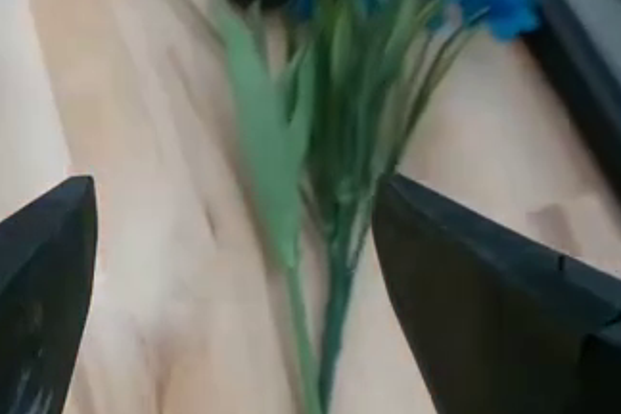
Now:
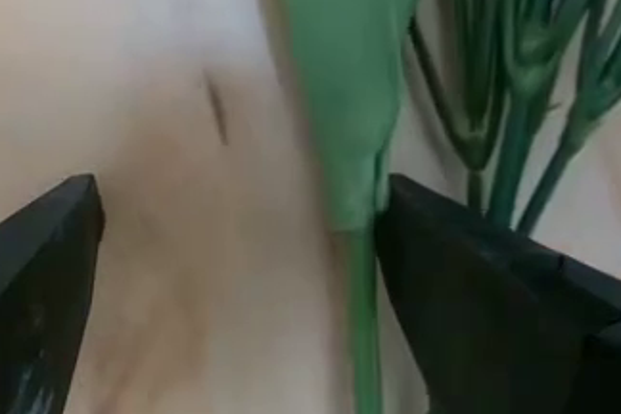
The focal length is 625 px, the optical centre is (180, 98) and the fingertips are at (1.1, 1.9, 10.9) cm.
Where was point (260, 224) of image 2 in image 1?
[235, 278]
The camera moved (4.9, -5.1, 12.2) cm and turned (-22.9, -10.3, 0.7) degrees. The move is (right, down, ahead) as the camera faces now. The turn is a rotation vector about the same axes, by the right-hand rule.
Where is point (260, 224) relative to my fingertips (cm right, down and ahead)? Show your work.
Match in image 1: (235, 278)
Lens distortion: small
With the camera's turn undone = (235, 278) rotated by (22.9, 10.3, -0.7) degrees = (350, 23)
Parallax in y = 23 - 224 = -201 px
Pixels from centre = 23 - 98 = -75 px
Depth = (focal length * move down - pixels from centre * move ahead) / parallax = (625 * (-5.1) - (-75) * 12.2) / (-201) = (-3187.5 - (-915)) / (-201) = -2272.5 / (-201) = 11.3 cm
Right of the camera = (x - centre x) * depth / focal length = (260 - 180) * 11.3 / 625 = 1.4 cm
Down from the camera = (y - centre y) * depth / focal length = (224 - 98) * 11.3 / 625 = 2.3 cm
Offset = (right, down, depth) - fingertips = (1.4, 2.3, 11.3) - (1.1, 1.9, 10.9) = (0.3, 0.4, 0.4) cm
Is that point where the fingertips would close? yes
